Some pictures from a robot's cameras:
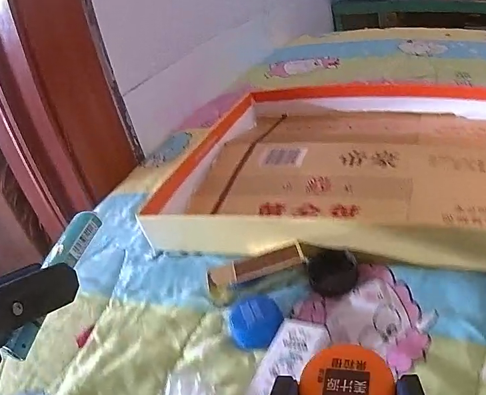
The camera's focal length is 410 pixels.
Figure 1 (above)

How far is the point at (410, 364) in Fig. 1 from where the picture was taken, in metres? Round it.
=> 0.17m
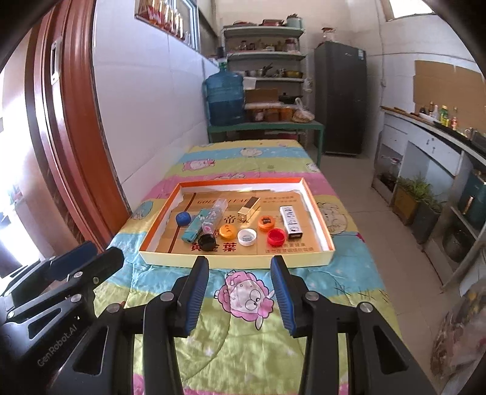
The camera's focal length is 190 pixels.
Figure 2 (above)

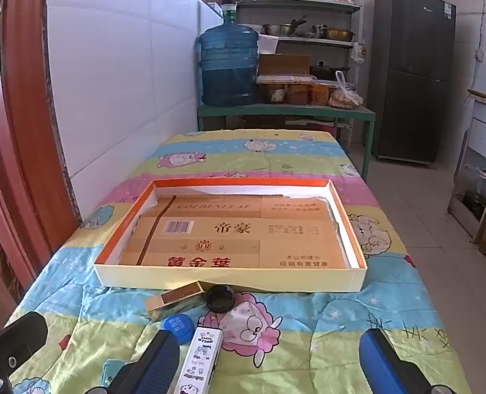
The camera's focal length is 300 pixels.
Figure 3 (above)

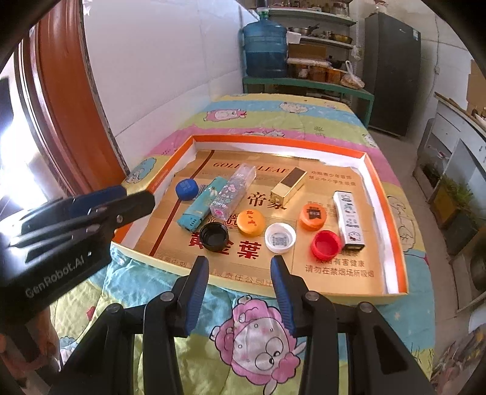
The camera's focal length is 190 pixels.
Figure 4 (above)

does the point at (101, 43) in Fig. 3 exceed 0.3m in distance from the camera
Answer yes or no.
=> yes
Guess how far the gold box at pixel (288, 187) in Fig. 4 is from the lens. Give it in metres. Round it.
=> 0.21m
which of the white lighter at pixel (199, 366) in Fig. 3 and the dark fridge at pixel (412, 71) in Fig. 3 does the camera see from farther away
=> the dark fridge
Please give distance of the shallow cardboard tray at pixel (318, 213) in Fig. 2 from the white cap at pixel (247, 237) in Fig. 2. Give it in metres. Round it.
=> 0.13m
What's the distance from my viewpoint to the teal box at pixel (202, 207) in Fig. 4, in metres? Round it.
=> 0.21m
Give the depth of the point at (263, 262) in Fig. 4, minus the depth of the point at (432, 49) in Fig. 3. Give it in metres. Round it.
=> -1.57m
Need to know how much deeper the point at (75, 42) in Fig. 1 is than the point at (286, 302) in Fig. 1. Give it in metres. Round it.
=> 0.15m
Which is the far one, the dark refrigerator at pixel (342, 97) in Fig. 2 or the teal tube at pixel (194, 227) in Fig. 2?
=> the dark refrigerator
